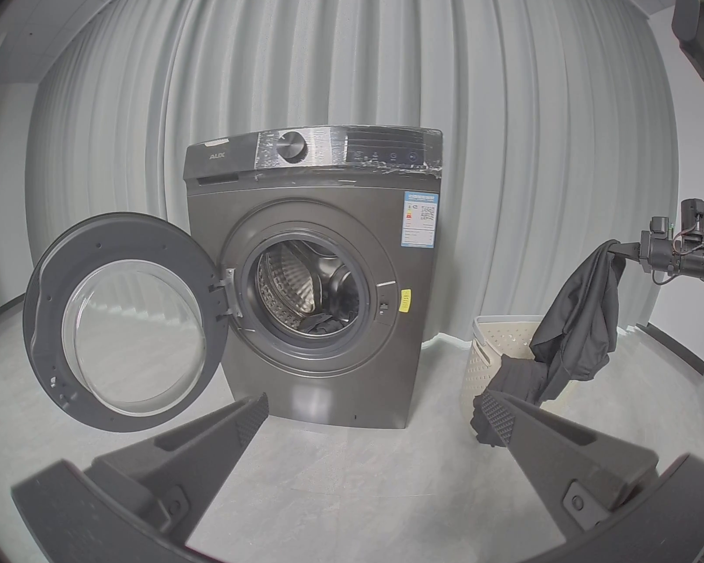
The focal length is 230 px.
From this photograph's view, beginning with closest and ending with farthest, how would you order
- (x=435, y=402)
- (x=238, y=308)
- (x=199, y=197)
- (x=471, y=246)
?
1. (x=199, y=197)
2. (x=238, y=308)
3. (x=435, y=402)
4. (x=471, y=246)

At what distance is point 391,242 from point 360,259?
75mm

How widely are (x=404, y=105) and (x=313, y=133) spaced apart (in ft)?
2.07

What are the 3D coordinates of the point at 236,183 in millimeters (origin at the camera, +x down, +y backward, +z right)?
(-215, -452, -256)

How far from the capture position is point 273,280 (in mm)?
692

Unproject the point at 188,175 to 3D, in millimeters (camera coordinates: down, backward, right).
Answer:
(-251, -448, -394)

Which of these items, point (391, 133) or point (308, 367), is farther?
point (308, 367)

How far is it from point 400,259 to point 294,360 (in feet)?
1.29

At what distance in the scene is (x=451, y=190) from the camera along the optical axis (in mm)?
887

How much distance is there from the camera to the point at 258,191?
0.45 metres

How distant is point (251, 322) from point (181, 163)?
3.334 ft

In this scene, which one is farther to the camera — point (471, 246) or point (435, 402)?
point (471, 246)

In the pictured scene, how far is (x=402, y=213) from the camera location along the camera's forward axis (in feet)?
1.42

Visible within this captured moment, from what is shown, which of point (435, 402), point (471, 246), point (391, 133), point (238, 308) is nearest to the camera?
point (391, 133)

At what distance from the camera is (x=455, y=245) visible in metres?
1.02

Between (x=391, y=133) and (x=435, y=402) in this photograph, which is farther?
(x=435, y=402)

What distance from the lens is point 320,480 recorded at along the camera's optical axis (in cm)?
50.6

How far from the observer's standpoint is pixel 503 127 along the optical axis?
736mm

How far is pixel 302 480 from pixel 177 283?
598mm

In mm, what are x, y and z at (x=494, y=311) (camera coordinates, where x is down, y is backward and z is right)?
(159, -1059, 751)

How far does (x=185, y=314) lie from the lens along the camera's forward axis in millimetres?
421

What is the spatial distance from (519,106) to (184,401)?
62.86 inches

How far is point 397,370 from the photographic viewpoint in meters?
0.56
